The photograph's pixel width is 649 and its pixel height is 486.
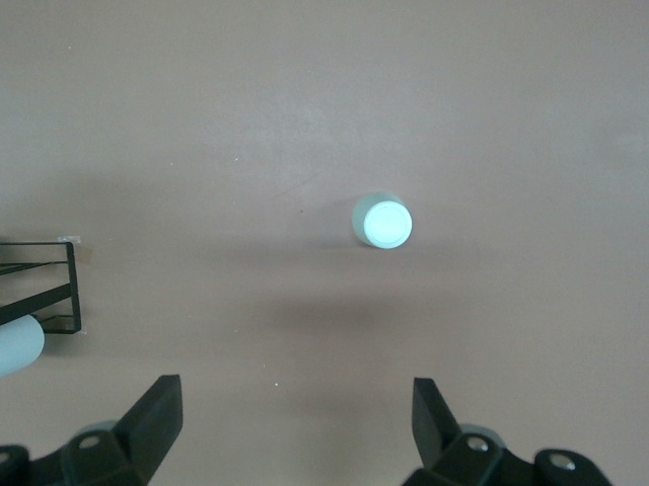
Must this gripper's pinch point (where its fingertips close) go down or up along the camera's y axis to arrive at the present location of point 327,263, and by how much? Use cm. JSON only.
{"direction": "up", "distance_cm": 3.3}

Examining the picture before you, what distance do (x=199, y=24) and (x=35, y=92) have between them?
0.770ft

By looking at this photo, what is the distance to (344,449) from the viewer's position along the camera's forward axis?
592 millimetres

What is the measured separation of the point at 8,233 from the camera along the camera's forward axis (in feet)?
1.773

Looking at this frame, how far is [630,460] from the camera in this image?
59.4 cm

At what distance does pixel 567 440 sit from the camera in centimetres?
58.9

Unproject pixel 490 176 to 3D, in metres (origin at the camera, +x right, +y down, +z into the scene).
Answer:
(0.221, -0.092, 0.529)

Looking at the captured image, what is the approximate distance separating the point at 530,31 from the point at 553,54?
0.041m

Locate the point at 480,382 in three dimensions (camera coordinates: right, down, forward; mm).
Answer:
(225, 203, 575)

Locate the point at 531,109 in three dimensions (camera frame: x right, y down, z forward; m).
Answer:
(0.271, -0.179, 0.516)

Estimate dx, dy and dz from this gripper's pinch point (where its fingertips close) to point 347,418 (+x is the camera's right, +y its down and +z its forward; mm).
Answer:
(41, 201, 420)

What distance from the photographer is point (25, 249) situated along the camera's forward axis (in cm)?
54.2

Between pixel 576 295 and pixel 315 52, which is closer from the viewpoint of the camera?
pixel 315 52

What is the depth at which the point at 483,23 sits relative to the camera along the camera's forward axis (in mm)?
499

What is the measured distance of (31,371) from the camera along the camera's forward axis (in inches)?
22.48

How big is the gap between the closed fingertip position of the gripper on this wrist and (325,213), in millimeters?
388

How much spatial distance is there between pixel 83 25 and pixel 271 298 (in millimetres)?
431

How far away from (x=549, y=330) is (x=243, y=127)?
51.6cm

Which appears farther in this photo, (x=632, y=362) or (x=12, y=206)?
(x=632, y=362)

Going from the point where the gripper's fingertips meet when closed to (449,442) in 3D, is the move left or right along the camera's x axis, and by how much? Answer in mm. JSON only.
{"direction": "right", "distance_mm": 46}

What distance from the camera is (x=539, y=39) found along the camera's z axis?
50.2 cm

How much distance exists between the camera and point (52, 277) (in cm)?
54.7

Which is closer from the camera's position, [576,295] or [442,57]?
[442,57]

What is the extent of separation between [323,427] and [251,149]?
419 mm

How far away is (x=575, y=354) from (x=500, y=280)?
16.3 cm
